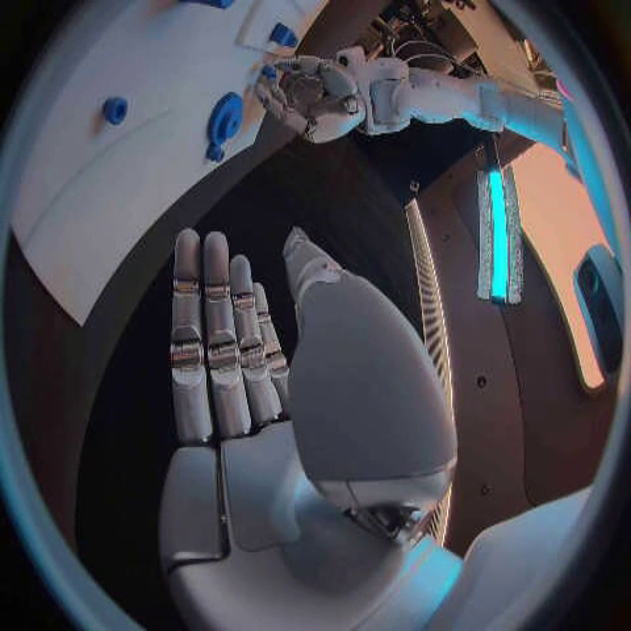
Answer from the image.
Compared to point (193,167), how much farther from the lens is point (238,141)? No need to be exact.
Approx. 7 centimeters.
Distance from point (238,141) to point (157,233)? No need to be exact.
Approx. 19 centimeters.
Does point (166,197) sit beyond the 30 centimeters mark from the camera?
No.
Say the depth of point (238,143). No need to be exact.
Approx. 25 centimeters.
how far is point (193,167) from point (433,232) in real life
No need to be exact.
Approx. 264 centimeters.
Work out whether point (157,233) or point (183,158) is the more distant one.
Point (157,233).
